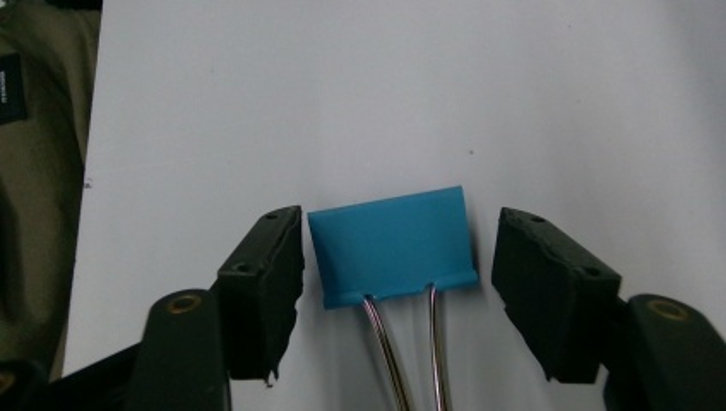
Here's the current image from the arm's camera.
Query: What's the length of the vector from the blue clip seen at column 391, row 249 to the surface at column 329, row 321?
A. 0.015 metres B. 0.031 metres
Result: B
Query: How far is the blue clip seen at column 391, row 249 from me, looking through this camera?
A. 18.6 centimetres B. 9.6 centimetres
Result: B
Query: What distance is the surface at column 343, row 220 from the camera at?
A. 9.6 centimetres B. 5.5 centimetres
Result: A
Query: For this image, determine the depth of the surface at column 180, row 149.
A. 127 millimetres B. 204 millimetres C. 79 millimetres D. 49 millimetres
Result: A
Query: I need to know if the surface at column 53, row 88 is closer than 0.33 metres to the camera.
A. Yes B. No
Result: A
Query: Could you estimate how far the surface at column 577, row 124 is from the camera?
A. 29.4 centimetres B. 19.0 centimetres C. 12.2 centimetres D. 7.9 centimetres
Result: C
